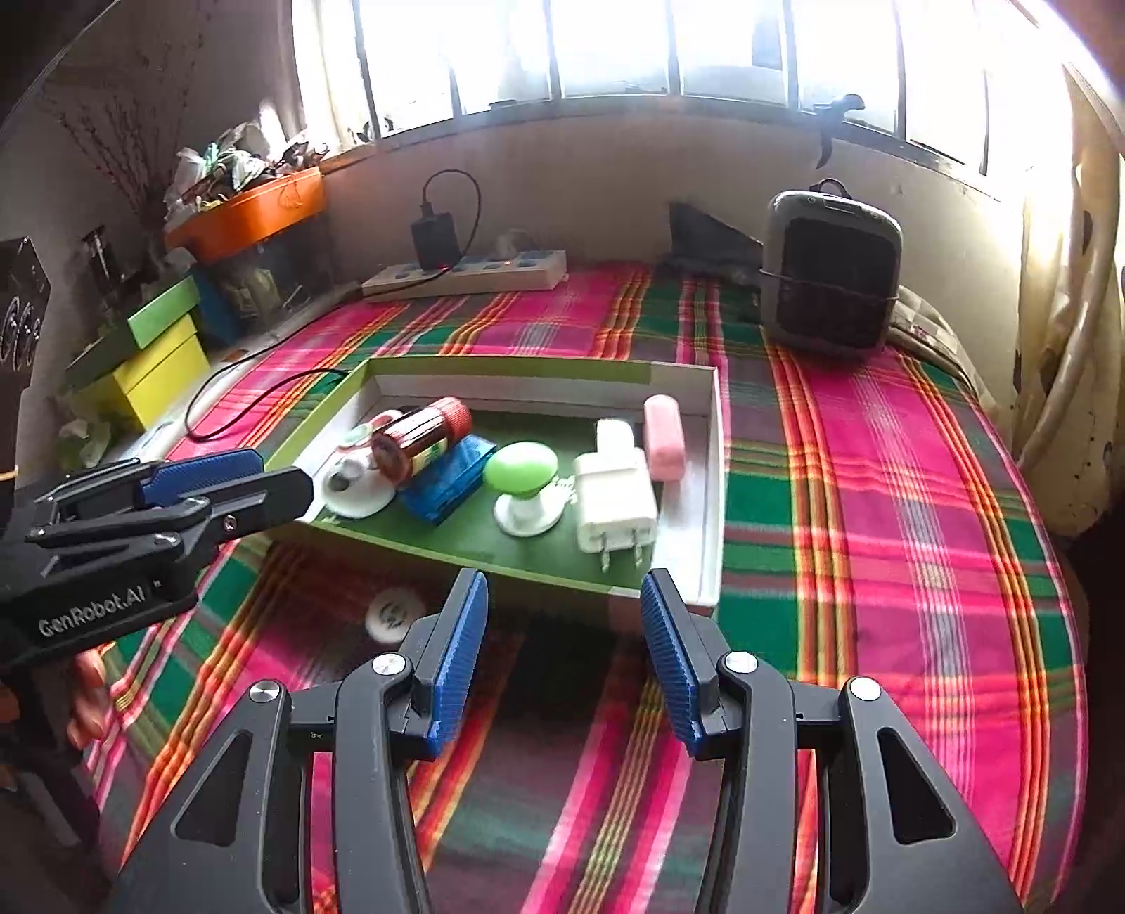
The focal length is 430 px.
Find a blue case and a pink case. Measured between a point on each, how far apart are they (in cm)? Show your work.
Blue case: pixel (435, 493), depth ~ 21.3 cm
Pink case: pixel (666, 455), depth ~ 20.6 cm
Gap in the image plane ~ 11.6 cm
Depth gap = 21.3 - 20.6 = 0.7 cm
Distance = sqrt(gap in the image plane**2 + depth gap**2) = sqrt(11.6**2 + 0.7**2) = 11.6 cm
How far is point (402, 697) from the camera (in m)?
0.071
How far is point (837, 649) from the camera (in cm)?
14.4
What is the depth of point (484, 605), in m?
0.110
